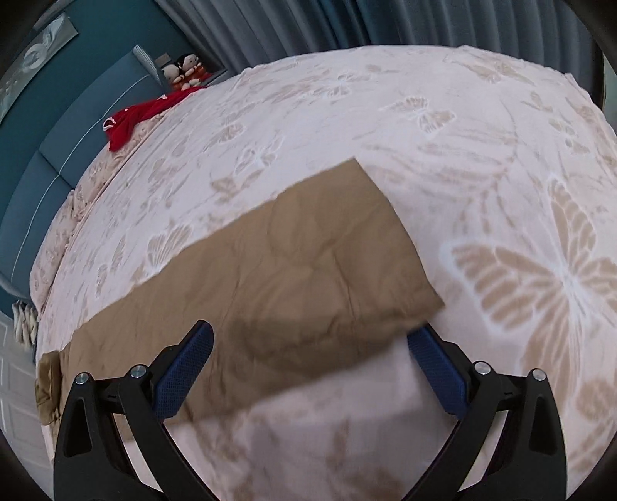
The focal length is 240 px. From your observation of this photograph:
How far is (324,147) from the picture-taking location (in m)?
0.187

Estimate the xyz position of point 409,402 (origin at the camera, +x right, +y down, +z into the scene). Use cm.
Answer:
(4.1, 6.2, 7.5)

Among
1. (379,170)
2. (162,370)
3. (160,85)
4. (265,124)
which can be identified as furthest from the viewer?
(160,85)

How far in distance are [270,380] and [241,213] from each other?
0.420 feet

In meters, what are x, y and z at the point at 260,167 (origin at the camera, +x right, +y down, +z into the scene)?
(-0.045, -0.078, 0.211)

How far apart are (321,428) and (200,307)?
10.7cm

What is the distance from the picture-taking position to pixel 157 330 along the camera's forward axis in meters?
0.152

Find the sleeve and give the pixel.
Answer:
(293,278)

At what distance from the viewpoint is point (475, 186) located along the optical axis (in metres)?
0.113

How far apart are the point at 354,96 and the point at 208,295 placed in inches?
9.70

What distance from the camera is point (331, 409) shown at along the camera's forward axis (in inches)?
3.39

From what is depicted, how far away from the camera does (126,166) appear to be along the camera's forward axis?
2.466ft

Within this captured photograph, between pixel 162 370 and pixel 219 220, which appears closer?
pixel 162 370

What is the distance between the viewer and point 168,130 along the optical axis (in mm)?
631

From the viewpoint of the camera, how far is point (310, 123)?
0.220m

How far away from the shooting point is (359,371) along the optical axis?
0.091 metres

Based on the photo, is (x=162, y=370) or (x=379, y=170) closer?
(x=162, y=370)

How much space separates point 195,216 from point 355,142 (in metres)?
0.164
